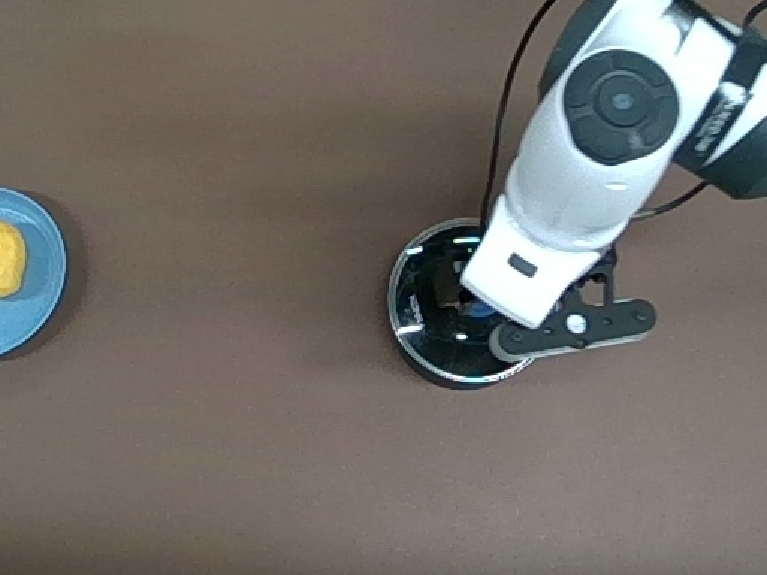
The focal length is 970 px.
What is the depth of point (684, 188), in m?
1.121
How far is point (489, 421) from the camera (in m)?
1.036
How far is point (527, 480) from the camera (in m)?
1.017
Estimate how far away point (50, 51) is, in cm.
117.9
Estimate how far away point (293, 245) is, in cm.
110.2
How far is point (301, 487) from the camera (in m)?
1.015
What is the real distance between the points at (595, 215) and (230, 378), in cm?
55.8
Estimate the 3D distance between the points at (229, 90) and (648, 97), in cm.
69.0
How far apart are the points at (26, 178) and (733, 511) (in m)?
0.854
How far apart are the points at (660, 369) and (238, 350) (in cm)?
45.7
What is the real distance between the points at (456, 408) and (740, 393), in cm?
30.5
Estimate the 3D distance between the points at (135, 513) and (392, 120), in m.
0.520
